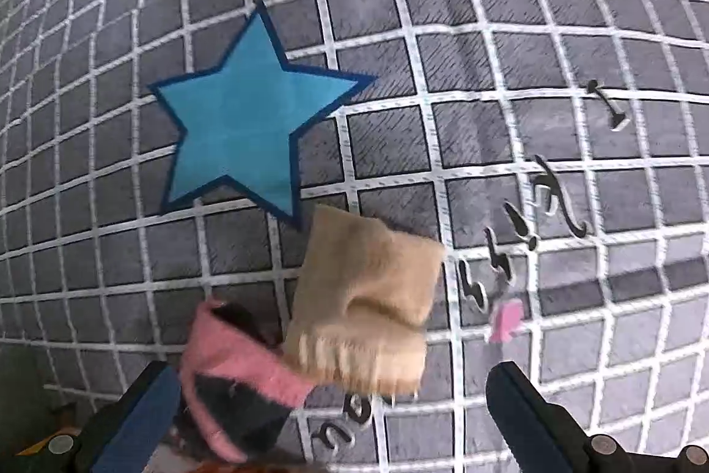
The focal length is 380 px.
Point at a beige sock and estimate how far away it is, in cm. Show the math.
Location: (363, 297)
Endpoints: (345, 388), (385, 224)
Apparent size = sqrt((385 - 345)**2 + (388 - 224)**2) = 169 px
True size ~ 6.6 cm
Depth = focal length * true size / apparent size = 380 * 6.6 / 169 = 14.8 cm
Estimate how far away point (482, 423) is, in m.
0.176
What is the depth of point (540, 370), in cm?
16.7
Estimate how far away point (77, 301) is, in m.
0.223
